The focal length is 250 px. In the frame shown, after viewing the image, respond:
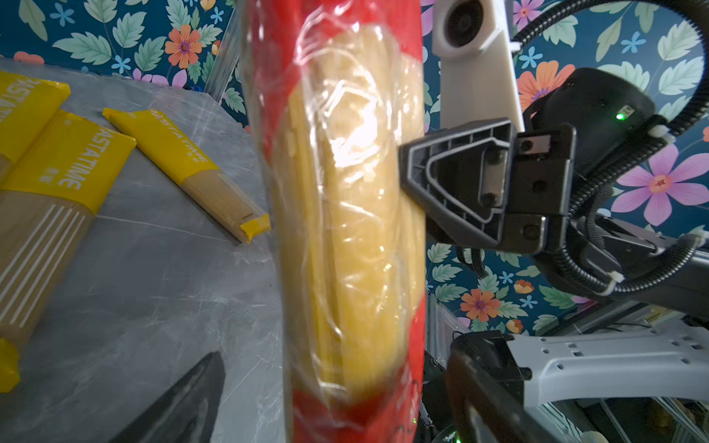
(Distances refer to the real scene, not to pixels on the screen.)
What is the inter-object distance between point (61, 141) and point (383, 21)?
38.6 centimetres

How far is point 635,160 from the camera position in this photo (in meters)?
0.18

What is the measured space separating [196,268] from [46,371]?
0.14m

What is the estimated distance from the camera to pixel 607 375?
0.28 meters

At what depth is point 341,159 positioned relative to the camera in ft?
0.24

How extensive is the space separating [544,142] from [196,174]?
0.41m

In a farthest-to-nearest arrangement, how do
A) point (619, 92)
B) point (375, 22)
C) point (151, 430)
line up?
1. point (619, 92)
2. point (375, 22)
3. point (151, 430)

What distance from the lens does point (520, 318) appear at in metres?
0.63

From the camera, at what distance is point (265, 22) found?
6.7 cm

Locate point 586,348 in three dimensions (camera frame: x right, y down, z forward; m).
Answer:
(0.259, 0.134, 0.301)

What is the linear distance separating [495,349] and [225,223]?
1.291 feet

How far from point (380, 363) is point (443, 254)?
1.938 ft

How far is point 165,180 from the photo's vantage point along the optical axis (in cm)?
35.1

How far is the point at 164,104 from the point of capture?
0.47m

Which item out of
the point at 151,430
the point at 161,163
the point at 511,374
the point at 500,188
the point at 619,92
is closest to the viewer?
the point at 151,430

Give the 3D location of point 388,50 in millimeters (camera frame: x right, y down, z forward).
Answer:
(11, -52, 83)

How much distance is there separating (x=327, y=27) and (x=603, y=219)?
298mm

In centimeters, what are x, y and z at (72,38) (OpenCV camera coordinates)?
(-45.3, -27.6, 37.4)

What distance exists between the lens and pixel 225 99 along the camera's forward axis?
2.214 feet

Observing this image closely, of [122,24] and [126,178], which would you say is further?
[122,24]

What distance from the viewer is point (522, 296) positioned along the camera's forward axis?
615 mm

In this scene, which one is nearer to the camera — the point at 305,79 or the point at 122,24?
the point at 305,79
